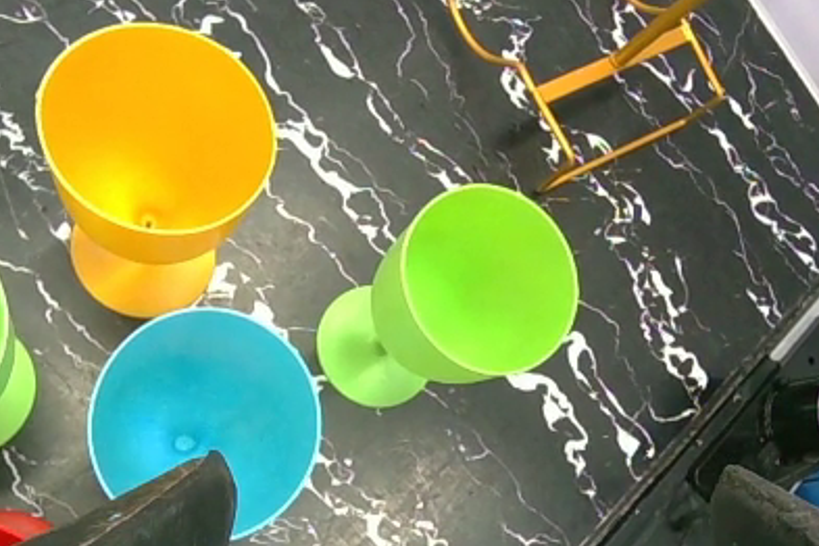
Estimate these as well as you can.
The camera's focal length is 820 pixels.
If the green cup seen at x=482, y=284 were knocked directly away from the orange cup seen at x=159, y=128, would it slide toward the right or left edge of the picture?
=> right
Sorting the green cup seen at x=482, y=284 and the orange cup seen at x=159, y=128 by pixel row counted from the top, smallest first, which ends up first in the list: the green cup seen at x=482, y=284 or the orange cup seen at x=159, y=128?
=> the orange cup
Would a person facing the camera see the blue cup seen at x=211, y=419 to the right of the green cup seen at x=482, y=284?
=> yes
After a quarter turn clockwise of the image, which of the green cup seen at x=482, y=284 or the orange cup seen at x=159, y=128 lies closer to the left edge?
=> the green cup
